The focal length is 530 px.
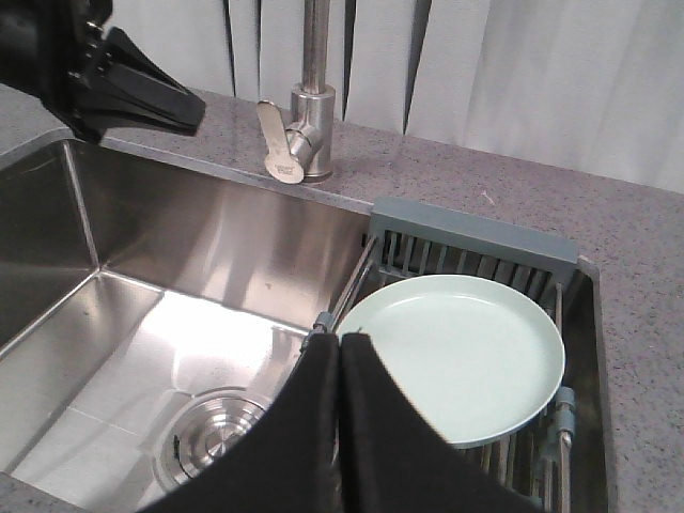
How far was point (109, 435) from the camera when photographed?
54.1 centimetres

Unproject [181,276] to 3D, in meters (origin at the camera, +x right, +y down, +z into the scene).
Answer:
(-0.205, 0.046, 0.683)

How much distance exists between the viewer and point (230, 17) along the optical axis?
2.208ft

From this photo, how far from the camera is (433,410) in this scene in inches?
15.85

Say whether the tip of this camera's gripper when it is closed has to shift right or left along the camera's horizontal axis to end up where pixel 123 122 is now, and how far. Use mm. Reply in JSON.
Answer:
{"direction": "left", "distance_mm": 144}

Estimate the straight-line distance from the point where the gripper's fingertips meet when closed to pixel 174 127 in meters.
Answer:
0.28

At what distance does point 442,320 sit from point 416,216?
10.6cm

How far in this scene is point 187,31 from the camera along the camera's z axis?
704 mm

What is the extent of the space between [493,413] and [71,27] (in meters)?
0.37

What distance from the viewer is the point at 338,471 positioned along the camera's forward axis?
10.4 cm

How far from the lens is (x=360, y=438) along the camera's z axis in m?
0.08

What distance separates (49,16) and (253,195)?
298mm

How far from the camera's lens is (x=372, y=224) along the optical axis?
20.98 inches

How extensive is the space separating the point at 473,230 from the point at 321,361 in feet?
1.41

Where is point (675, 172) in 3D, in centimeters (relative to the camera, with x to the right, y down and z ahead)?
(37.3, -7.6, 59.3)

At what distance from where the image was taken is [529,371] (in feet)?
1.36

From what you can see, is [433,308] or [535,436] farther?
[433,308]

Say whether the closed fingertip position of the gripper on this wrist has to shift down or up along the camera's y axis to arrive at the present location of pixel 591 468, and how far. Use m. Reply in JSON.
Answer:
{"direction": "down", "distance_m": 0.113}

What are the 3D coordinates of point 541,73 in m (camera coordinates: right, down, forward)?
(0.220, -0.183, 0.581)

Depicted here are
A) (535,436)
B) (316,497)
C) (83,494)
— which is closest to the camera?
(316,497)

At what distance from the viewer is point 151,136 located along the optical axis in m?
0.62

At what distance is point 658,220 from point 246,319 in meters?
0.48

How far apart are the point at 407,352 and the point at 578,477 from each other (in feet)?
0.53

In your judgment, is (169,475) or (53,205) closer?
(169,475)

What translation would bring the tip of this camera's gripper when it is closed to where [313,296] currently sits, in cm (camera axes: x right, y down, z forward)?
(-3.2, 3.6, 50.4)

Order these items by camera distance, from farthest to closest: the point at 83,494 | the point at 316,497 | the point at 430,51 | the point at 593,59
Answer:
the point at 430,51, the point at 593,59, the point at 83,494, the point at 316,497

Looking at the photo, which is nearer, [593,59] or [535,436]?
[535,436]
